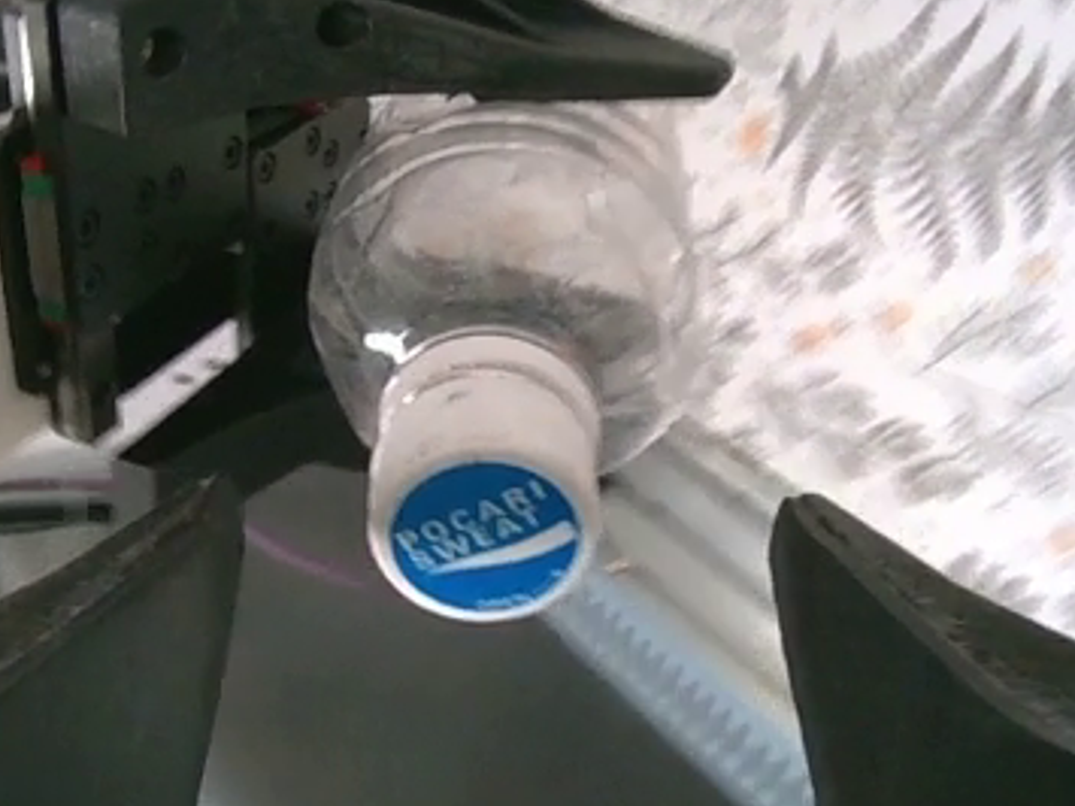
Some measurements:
Operator: Claim one: the cap at (489, 422) is bigger than the bottle at (501, 274). Claim two: the bottle at (501, 274) is bigger than the cap at (489, 422). Which claim is true, claim two or claim one?
Robot: claim two
Operator: Suppose a life-size photo of the bottle at (501, 274) is scaled to the real-world size of the cap at (489, 422). Does it get reduced?
Robot: yes
